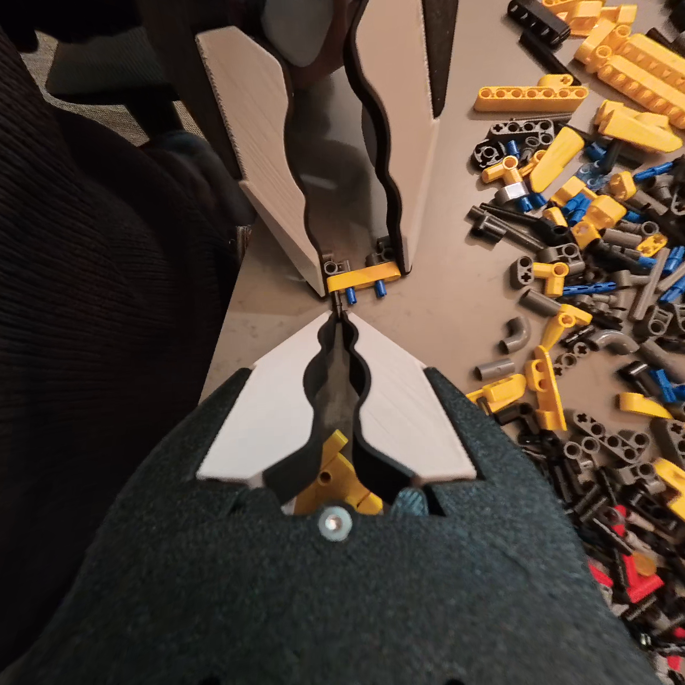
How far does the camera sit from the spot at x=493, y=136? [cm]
Its depth is about 15.6 centimeters.

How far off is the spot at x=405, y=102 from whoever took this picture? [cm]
10.7 centimeters or so.

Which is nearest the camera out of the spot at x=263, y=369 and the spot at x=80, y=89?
I'd say the spot at x=263, y=369.

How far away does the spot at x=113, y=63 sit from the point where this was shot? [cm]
That's 28.0 centimeters.

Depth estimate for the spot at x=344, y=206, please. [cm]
Depth: 16.6 centimeters.

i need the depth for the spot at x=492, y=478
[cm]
Estimated at 6.4 centimeters.

